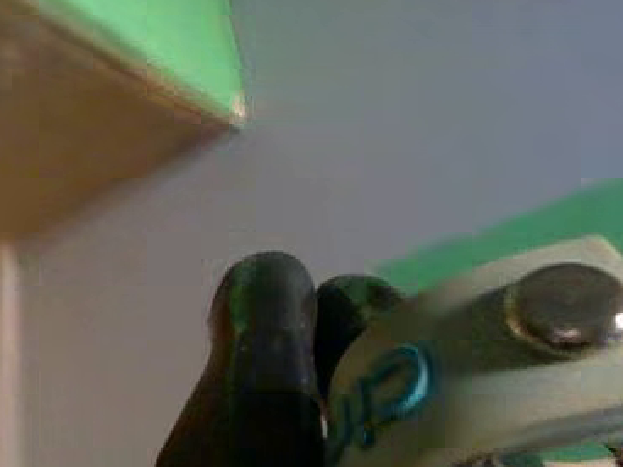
**Question:** In this picture, how far from the camera is the spot at x=115, y=225? Round it. Reply in plain English.
**Answer:** Estimated at 74 cm.

**Question:** how about the spot at x=420, y=415, is it farther than 3 cm from the camera
**Answer:** yes

**Question:** If I'm looking through this camera, how far away is the spot at x=70, y=159? Round it. Reply in plain English.
**Answer:** 73 cm or so.

